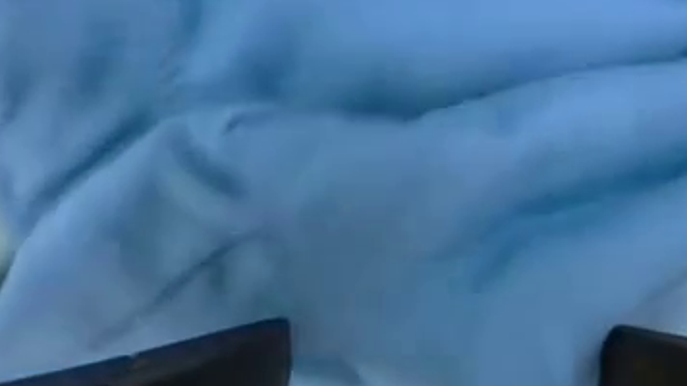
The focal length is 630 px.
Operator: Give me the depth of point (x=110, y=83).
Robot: Its depth is about 0.123 m.
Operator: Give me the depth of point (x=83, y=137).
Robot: The depth is 0.124 m.
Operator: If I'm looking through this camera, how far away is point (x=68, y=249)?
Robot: 0.118 m from the camera.
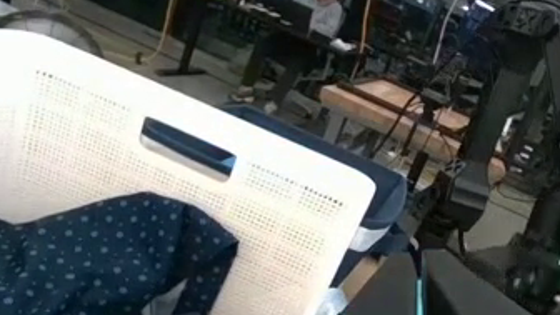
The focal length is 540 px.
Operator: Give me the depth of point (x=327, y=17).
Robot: Its depth is about 3.947 m.
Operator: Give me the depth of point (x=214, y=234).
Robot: The depth is 0.409 m.
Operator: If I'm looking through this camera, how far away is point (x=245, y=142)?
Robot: 0.405 m from the camera.
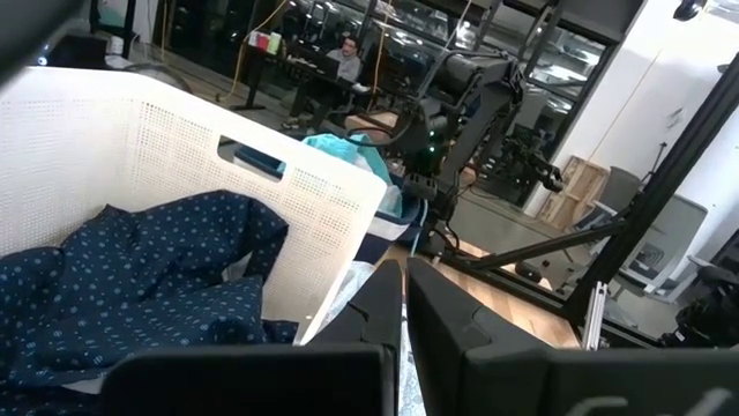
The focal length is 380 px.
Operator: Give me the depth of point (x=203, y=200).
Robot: Its depth is about 0.386 m.
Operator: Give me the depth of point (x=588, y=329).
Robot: The depth is 0.715 m.
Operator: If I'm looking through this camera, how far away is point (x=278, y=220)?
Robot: 0.386 m from the camera.
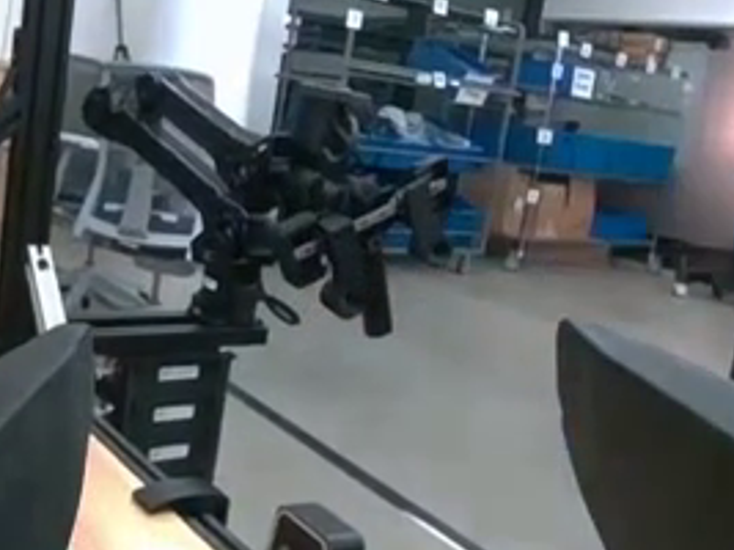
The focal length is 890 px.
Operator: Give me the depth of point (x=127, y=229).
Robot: Its depth is about 3.085 m.
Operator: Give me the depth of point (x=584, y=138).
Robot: The depth is 5.310 m.
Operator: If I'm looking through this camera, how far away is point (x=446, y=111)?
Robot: 5.249 m from the camera.
